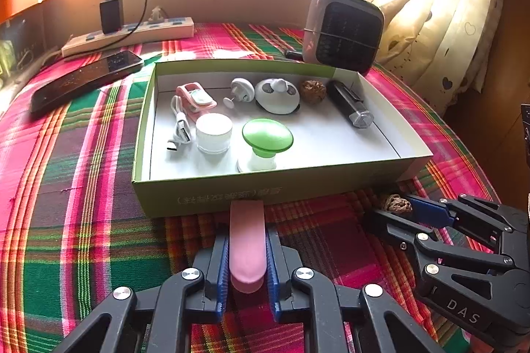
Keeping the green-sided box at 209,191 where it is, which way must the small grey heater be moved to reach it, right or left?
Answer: left
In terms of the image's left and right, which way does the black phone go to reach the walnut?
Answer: right
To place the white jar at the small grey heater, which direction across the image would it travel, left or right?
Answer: right
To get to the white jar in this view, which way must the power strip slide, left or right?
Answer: right
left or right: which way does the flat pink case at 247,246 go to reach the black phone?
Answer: left
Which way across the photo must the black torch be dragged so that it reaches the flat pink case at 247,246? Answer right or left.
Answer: left
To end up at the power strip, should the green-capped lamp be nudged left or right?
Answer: left
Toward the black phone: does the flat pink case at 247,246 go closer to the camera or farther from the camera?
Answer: farther
